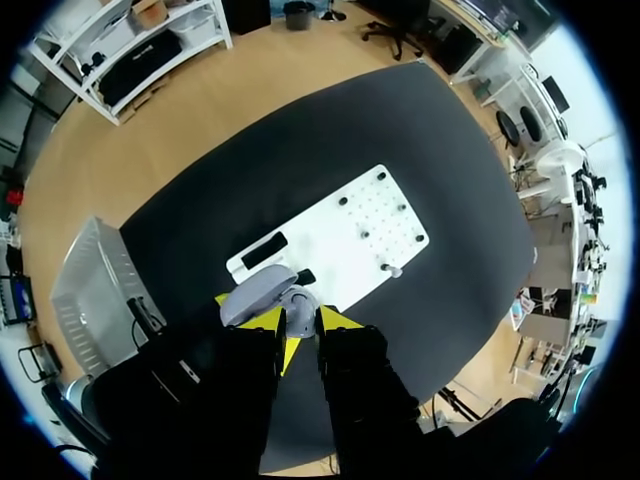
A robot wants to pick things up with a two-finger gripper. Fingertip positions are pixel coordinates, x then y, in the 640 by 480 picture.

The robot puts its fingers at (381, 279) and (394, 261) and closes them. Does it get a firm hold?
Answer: Yes

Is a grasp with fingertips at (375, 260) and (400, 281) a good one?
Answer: Yes

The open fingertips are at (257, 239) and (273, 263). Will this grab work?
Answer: Yes

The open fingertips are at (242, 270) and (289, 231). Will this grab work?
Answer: Yes

